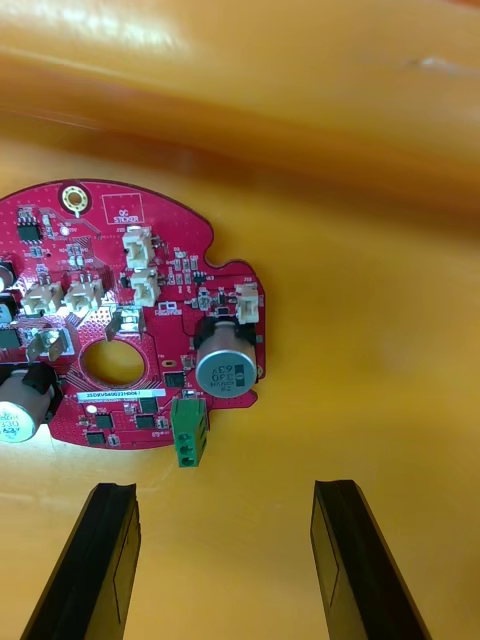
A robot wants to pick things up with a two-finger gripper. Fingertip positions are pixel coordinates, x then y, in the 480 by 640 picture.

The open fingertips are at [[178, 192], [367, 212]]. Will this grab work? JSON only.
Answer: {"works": false, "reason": "misses"}

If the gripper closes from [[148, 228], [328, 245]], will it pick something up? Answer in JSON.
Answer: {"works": false, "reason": "misses"}

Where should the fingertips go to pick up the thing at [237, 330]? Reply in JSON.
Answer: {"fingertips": [[156, 331], [294, 332]]}

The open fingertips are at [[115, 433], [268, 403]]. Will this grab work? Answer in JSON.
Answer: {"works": true}

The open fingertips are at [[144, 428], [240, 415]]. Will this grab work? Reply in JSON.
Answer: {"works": true}

